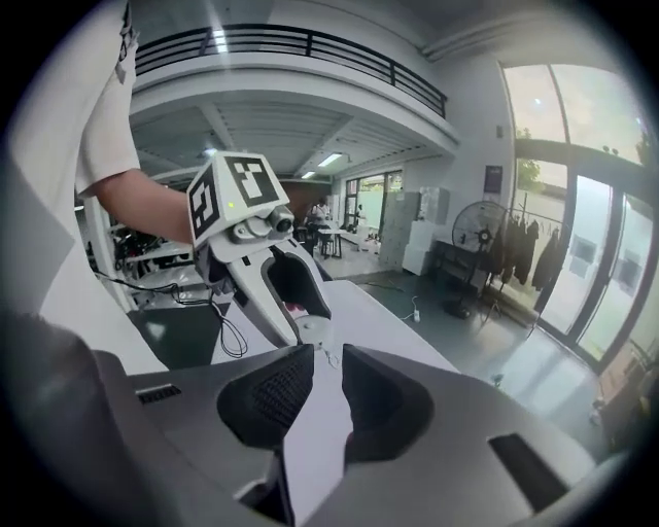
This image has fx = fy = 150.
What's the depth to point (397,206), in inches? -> 124.7 inches or so.
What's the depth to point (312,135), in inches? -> 101.7 inches or so.
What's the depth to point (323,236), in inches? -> 159.2 inches or so.
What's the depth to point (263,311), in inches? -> 4.6 inches or so.
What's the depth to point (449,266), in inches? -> 98.2 inches or so.
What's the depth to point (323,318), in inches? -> 6.9 inches or so.
